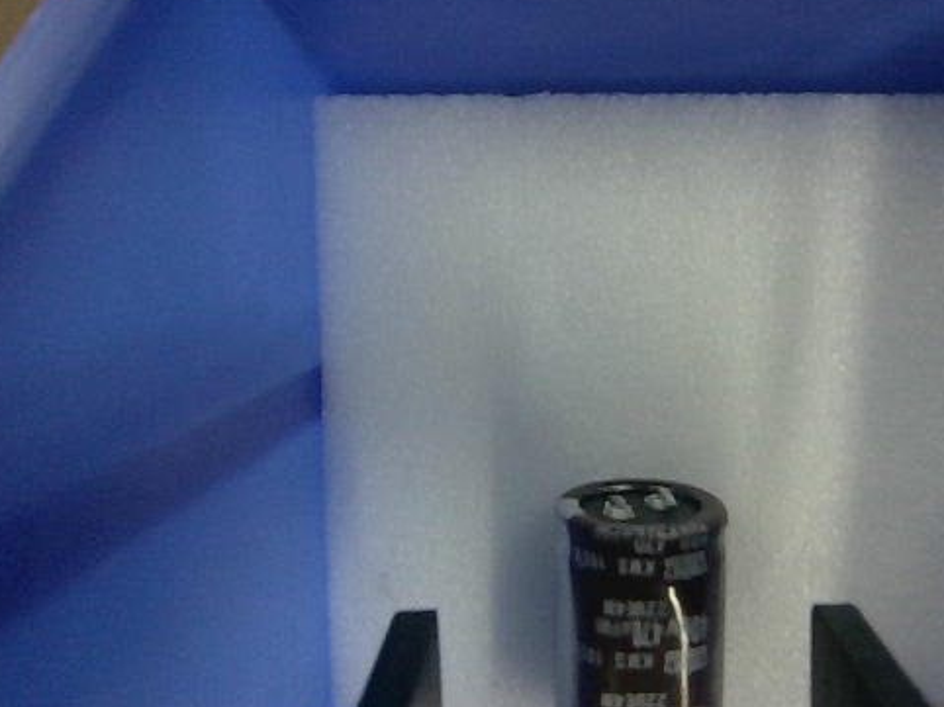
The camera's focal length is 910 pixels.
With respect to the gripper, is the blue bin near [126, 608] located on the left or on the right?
Left

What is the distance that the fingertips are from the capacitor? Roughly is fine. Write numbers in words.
One centimetre

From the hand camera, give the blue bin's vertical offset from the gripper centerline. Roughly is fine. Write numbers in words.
Two centimetres up

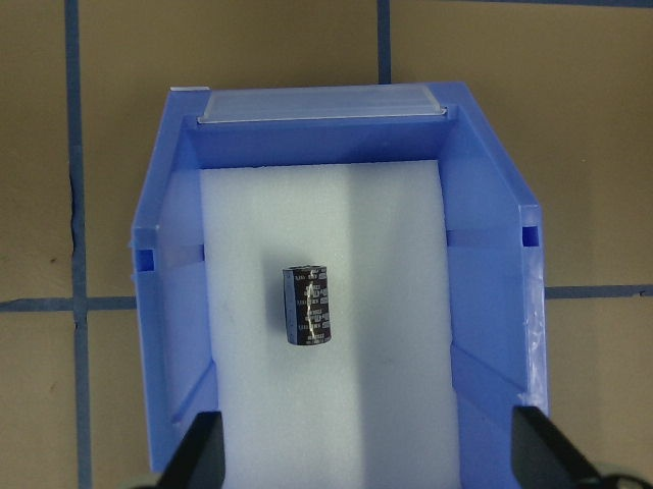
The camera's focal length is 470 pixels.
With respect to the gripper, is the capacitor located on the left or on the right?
Left

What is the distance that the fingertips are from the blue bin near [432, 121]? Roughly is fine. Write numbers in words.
Twenty-one centimetres

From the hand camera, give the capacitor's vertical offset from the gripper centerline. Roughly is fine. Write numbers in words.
Two centimetres up

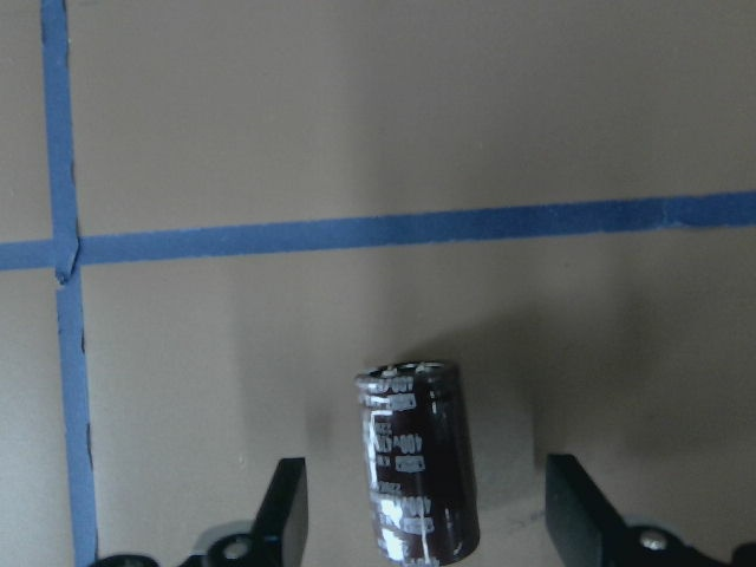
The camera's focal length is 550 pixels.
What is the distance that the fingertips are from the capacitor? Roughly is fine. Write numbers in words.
Two centimetres

